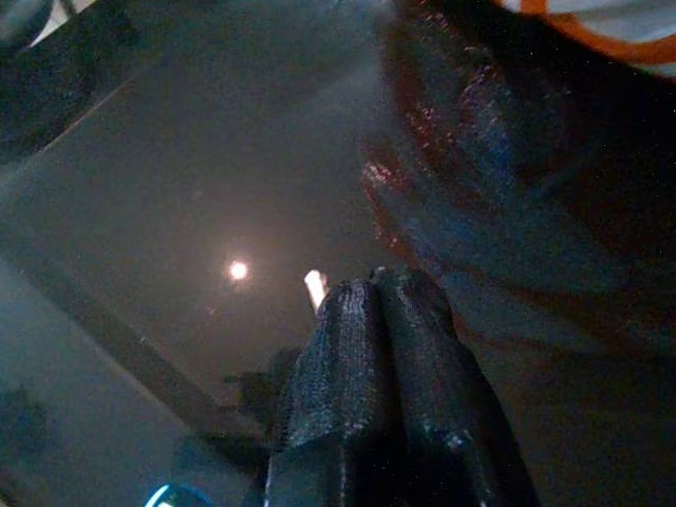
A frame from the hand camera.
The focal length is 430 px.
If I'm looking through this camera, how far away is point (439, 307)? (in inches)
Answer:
3.1 in
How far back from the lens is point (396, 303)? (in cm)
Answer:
8.0 cm
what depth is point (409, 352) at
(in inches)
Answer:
2.7 in
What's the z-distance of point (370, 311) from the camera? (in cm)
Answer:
7.7 cm
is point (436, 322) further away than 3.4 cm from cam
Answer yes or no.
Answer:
yes
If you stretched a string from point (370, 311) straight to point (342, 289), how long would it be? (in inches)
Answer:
0.4 in
